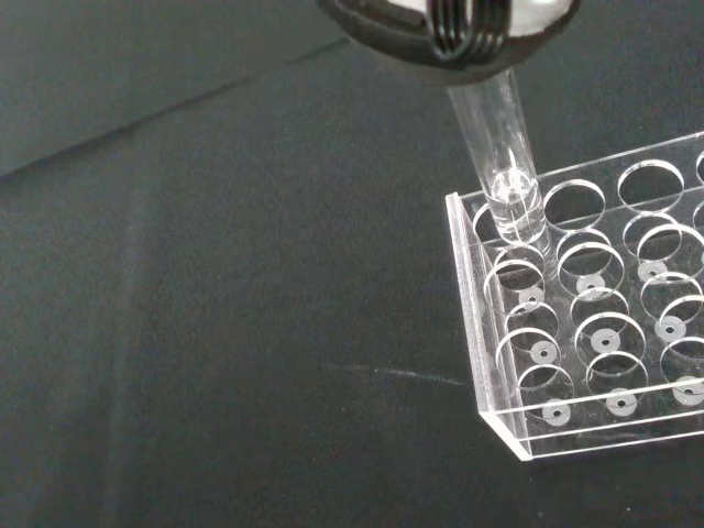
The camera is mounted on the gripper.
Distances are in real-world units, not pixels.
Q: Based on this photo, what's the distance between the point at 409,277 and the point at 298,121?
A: 0.129 m
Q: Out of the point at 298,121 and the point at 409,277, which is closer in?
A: the point at 409,277
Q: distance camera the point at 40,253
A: 0.429 m
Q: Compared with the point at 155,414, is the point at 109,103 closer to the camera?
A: no
